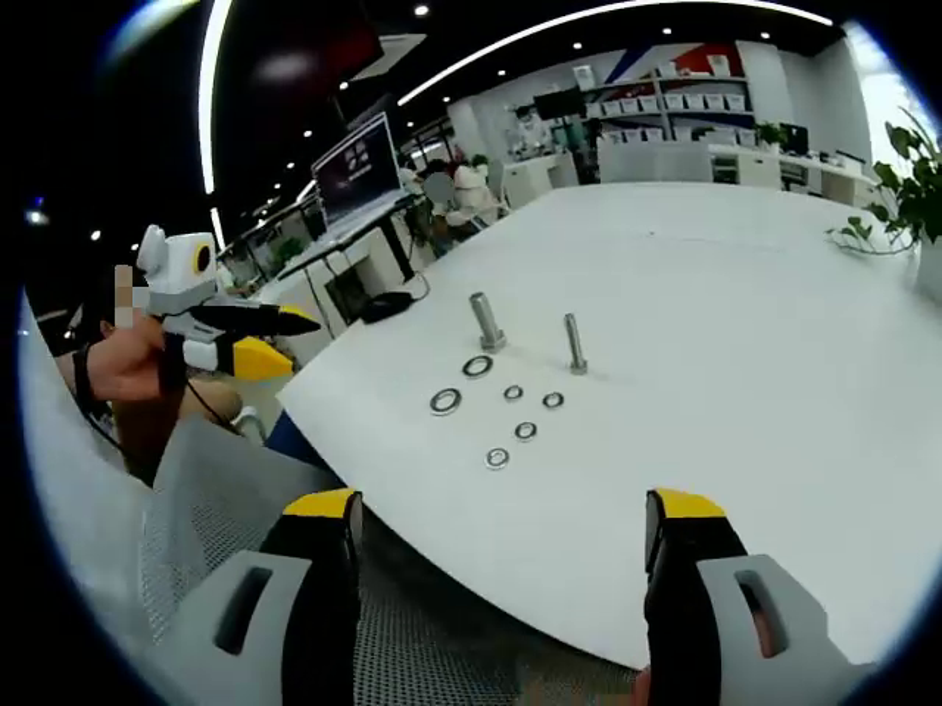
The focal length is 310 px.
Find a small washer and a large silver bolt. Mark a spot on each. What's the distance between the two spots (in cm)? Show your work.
Small washer: at (446, 400), depth ≈ 31.2 cm
Large silver bolt: at (492, 337), depth ≈ 34.5 cm
Difference in the image plane ≈ 8.1 cm
Depth difference = 34.5 - 31.2 = 3.3 cm
Distance = √(difference in the image plane² + depth difference²) = √(8.1² + 3.3²) = 8.7 cm
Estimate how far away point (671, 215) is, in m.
0.532
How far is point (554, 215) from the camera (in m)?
0.751
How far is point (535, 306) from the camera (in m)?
0.400
